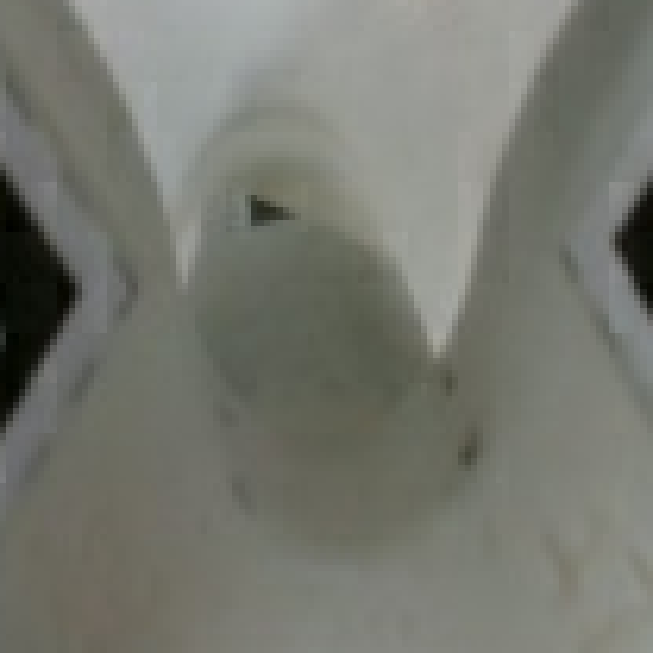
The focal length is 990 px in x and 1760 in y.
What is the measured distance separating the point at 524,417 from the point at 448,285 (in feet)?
0.38

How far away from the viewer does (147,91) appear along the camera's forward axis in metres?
0.17

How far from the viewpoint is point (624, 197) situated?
63 mm

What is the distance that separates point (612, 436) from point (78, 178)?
36mm

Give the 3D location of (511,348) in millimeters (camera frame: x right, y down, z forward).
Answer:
(12, 1, 67)

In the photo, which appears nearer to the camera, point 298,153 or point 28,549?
point 28,549

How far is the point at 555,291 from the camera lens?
65mm

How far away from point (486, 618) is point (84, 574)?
0.03 meters

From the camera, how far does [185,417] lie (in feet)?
0.21

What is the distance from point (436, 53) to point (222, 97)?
0.124ft

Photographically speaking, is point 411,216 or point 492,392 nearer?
point 492,392

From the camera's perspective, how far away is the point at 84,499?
6.6cm

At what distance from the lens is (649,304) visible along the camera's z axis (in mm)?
65

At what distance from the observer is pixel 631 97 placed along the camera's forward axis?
0.204 feet

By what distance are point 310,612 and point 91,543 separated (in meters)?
0.02

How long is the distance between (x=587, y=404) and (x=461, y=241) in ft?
0.38

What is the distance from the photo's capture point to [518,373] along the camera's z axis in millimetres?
67

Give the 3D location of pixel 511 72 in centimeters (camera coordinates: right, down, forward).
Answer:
(3.3, -2.5, 17.7)

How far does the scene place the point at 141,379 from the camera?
64mm

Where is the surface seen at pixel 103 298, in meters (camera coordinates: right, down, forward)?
(-0.014, -0.001, 0.062)

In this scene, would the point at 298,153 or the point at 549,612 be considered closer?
the point at 549,612
